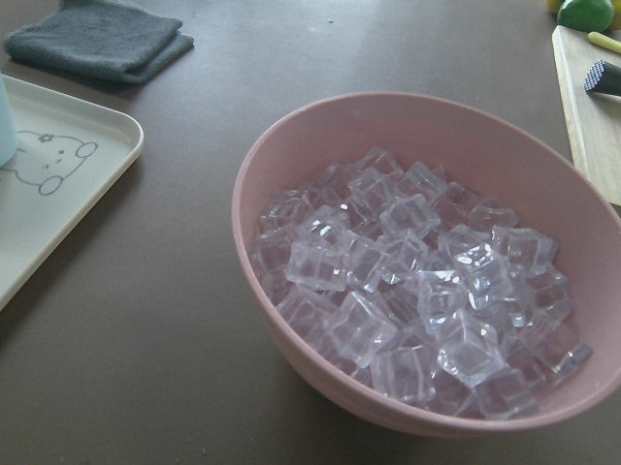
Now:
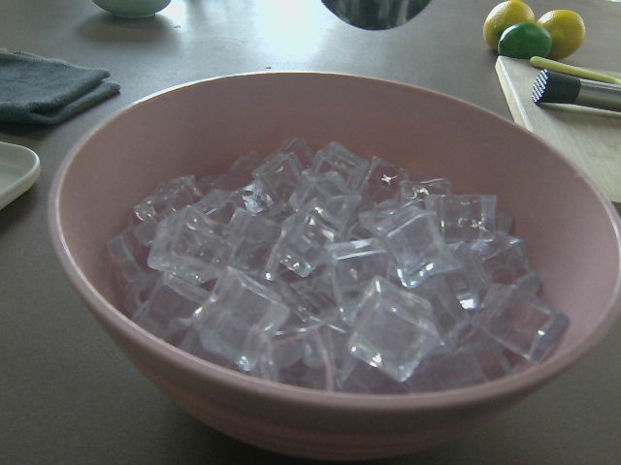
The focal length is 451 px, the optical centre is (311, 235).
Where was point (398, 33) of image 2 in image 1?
out of view
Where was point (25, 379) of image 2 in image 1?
[200, 292]
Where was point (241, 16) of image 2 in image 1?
out of view
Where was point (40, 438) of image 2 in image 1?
[218, 338]
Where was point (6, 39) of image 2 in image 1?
out of view
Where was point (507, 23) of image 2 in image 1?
out of view
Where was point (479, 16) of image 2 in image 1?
out of view
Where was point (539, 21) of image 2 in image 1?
out of view
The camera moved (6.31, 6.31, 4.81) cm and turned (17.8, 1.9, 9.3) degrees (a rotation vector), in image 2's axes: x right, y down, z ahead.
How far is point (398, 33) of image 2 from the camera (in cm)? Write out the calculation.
Match in image 1: out of view, so can't triangulate
Depth ~ 67.9 cm
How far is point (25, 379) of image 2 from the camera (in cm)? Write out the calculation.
Match in image 1: (200, 292)
Lens distortion: small
Without the rotation = (200, 292) rotated by (-17.8, -1.9, -9.3) degrees = (196, 467)
Shift in x = 196 - 25 = 171 px
Pixels from centre = 196 - 311 = -115 px
Depth = (focal length * move right - pixels from centre * move ahead) / shift = (451 * 6.31 - (-115) * 4.81) / 171 = (2845.81 - (-553.15)) / 171 = 3398.96 / 171 = 19.9 cm
